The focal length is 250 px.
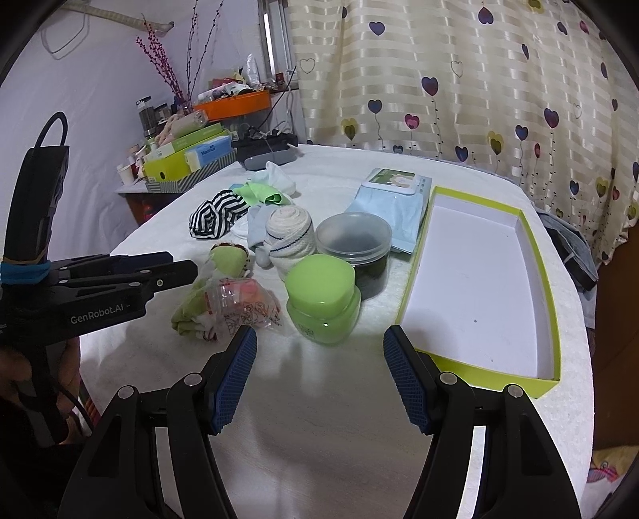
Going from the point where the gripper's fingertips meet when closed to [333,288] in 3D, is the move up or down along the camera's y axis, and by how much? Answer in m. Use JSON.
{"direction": "up", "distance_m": 0.023}

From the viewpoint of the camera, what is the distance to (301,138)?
0.768 metres

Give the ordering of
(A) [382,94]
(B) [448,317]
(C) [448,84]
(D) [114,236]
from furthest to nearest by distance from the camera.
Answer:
1. (D) [114,236]
2. (A) [382,94]
3. (C) [448,84]
4. (B) [448,317]

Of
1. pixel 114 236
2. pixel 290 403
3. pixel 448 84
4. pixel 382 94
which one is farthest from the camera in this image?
pixel 114 236

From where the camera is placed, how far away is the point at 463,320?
194 mm

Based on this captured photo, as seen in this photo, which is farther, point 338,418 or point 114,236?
point 114,236

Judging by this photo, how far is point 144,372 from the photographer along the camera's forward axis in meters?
0.182

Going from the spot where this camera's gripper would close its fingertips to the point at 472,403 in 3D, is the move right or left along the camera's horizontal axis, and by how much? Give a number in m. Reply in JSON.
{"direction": "right", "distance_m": 0.048}

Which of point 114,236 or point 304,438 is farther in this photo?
point 114,236

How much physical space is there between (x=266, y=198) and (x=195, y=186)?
16.87 inches

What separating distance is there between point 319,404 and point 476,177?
1.770 feet

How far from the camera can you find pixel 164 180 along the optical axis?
0.579 m

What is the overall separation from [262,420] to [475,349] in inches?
7.14

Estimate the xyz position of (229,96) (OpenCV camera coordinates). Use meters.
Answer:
(-0.312, -0.607, 0.673)

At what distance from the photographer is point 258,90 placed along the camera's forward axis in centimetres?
72.4

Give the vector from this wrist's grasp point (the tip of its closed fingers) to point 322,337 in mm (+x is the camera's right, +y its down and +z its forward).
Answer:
(3, 18, 56)

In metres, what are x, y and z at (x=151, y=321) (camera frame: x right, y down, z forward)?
(-0.190, 0.062, 0.230)

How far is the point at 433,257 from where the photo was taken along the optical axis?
260mm

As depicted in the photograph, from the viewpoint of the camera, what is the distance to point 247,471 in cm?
12.2

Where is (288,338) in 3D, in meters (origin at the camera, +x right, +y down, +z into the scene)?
(-0.025, 0.061, 0.207)

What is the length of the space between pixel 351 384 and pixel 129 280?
16.9 cm

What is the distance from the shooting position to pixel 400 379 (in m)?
0.089

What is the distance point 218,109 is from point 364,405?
3.105 ft

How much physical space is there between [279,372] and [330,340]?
0.160 feet

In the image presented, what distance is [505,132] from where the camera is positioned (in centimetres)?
48.4

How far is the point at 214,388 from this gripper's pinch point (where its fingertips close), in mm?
69

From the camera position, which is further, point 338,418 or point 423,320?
point 423,320
